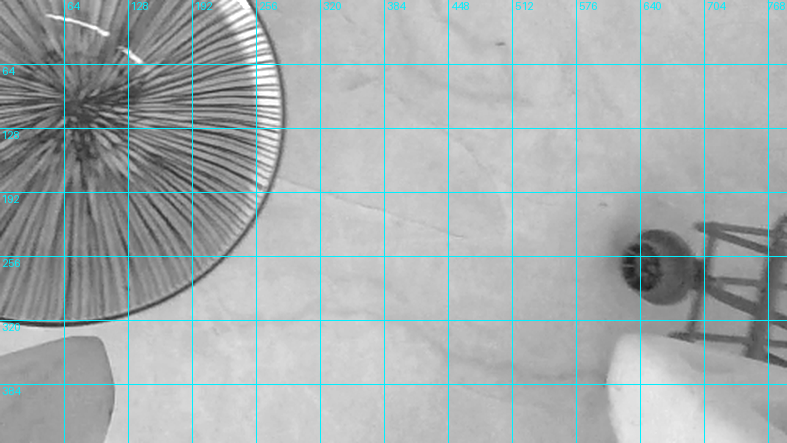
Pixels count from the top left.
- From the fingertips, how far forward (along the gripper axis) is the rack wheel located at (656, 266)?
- about 16.6 centimeters
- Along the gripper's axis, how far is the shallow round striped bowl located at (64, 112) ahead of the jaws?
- about 11.9 centimeters
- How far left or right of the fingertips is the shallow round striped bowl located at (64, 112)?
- left 9.6 centimeters
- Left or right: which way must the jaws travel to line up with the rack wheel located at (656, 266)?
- right
